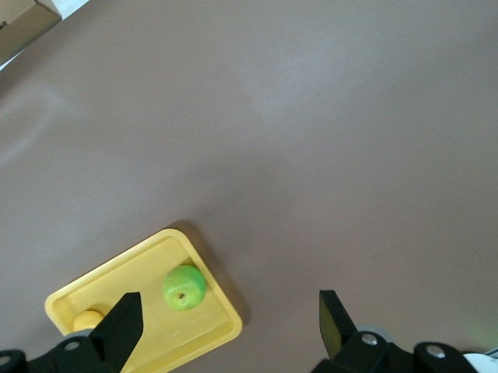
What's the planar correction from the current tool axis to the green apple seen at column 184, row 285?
left 10.9cm; down 16.6cm
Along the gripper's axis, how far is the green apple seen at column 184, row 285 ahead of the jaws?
37.5cm
